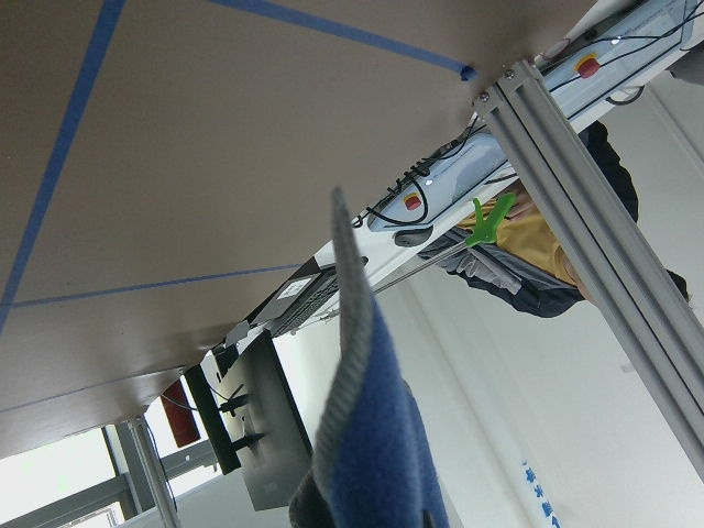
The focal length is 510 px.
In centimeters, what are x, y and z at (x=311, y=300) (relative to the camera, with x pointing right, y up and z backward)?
(-10.5, -8.8, -132.2)

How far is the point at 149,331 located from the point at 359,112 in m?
0.492

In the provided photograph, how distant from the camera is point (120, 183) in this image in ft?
1.348

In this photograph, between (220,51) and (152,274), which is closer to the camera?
(220,51)

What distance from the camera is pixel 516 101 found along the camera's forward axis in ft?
1.670

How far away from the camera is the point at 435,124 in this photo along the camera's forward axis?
1.840ft

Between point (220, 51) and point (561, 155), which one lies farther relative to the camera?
point (561, 155)

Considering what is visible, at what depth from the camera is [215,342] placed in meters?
0.988

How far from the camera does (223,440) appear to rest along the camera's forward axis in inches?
42.84

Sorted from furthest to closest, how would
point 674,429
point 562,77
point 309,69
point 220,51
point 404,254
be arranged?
point 404,254 > point 562,77 > point 674,429 > point 309,69 > point 220,51

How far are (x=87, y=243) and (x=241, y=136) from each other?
18.0cm

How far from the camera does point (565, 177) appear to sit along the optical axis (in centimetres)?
48.5

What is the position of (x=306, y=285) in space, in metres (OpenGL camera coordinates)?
(-0.095, -0.038, -1.054)

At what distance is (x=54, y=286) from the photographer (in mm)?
516

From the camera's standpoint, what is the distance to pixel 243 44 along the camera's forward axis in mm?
335

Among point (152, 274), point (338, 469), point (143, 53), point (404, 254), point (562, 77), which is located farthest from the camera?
point (404, 254)

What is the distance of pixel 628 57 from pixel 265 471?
3.388ft

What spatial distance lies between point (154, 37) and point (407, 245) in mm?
1011

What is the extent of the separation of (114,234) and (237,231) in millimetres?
141

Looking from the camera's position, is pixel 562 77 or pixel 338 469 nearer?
pixel 338 469

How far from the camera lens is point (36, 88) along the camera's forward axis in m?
0.295

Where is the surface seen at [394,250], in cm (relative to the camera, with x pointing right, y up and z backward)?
(11.1, 4.4, -135.6)

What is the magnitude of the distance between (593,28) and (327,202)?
478 mm
